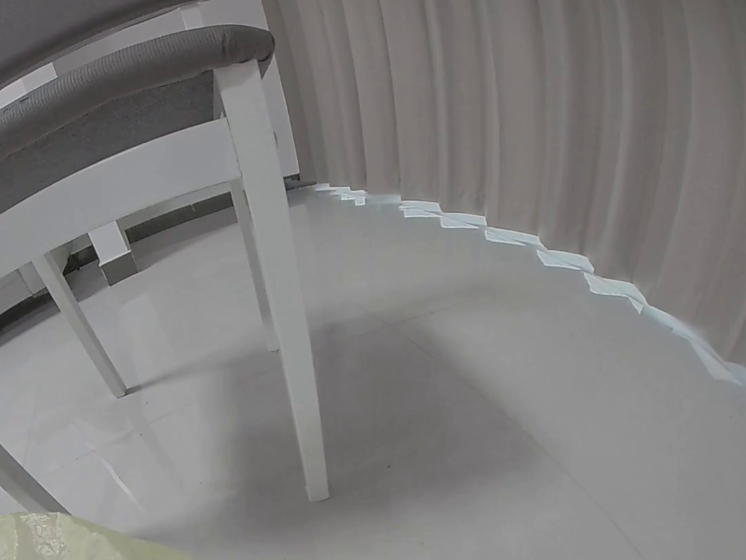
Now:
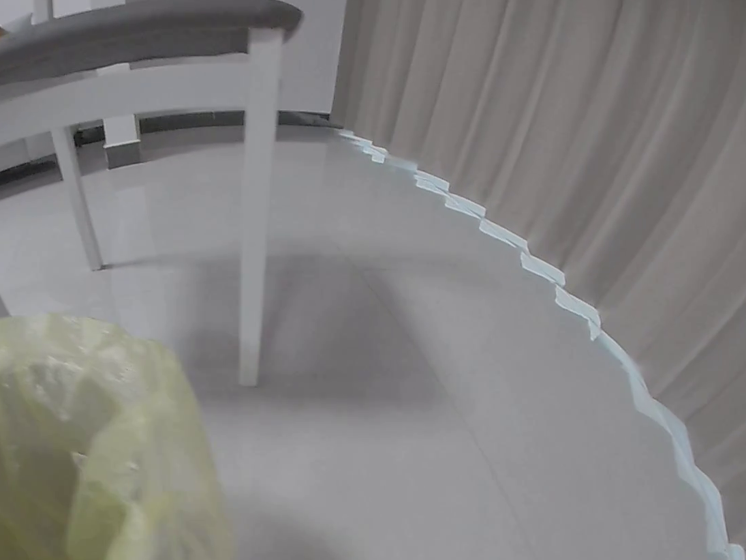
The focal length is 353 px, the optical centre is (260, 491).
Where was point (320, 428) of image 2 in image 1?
[416, 531]
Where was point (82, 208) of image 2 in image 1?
[88, 335]
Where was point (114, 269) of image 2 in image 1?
[142, 390]
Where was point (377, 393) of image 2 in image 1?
[465, 467]
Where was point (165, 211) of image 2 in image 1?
[175, 316]
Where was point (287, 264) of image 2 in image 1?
[316, 342]
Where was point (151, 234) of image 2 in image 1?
[168, 345]
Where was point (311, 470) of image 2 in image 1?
out of view
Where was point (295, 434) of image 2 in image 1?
[390, 547]
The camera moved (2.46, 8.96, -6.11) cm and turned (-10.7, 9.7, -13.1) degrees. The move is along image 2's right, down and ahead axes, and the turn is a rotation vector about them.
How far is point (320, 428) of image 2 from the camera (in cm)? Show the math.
Match in image 1: (416, 531)
Lens distortion: too large to triangulate
Estimated depth ≈ 47.9 cm
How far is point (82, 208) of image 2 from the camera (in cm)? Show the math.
Match in image 1: (88, 335)
Lens distortion: too large to triangulate
Estimated depth ≈ 52.5 cm
